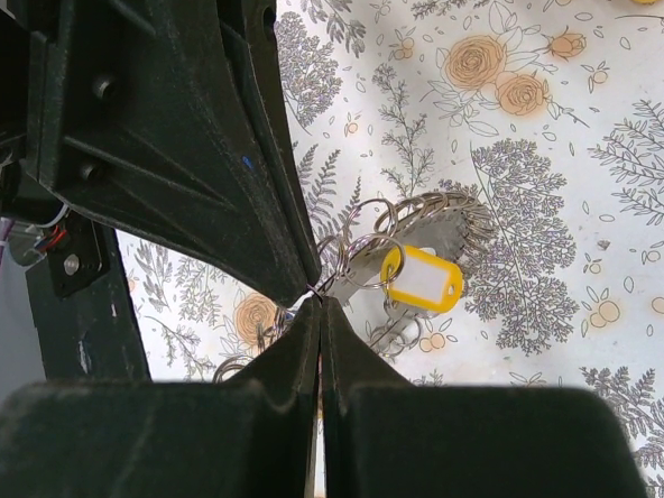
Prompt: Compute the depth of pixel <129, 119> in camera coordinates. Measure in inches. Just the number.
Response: 4.6

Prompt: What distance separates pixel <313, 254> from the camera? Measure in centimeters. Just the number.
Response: 14.0

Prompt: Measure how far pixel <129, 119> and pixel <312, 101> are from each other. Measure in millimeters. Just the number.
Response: 244

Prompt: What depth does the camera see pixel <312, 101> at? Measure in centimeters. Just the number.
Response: 34.5

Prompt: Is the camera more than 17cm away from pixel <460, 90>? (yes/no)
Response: yes

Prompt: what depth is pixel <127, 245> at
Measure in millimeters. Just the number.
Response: 401

